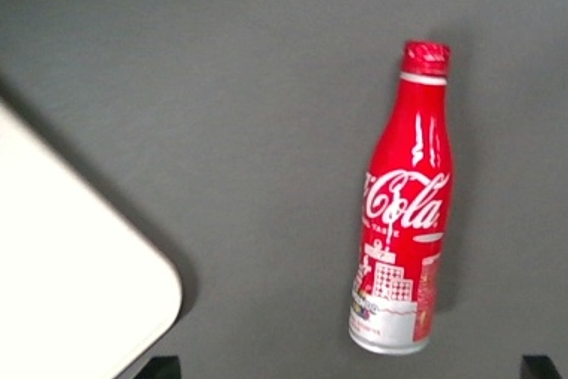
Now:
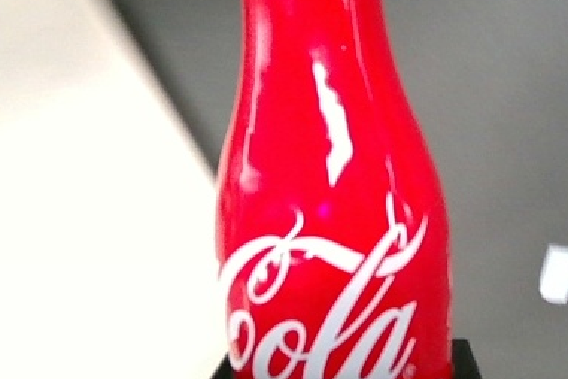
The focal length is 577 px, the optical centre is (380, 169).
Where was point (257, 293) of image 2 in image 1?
moved
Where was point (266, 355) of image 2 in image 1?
moved
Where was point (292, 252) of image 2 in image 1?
moved
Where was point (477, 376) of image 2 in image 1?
on the gripper
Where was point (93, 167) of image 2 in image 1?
out of view
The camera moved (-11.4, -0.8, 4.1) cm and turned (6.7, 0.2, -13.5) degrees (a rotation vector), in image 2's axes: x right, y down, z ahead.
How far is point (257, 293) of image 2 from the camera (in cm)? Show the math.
Match in image 1: it moved, so can't triangulate
Depth by eye ≈ 10.4 cm
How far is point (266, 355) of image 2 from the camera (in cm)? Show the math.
Match in image 1: it moved, so can't triangulate
Depth by eye ≈ 10.7 cm
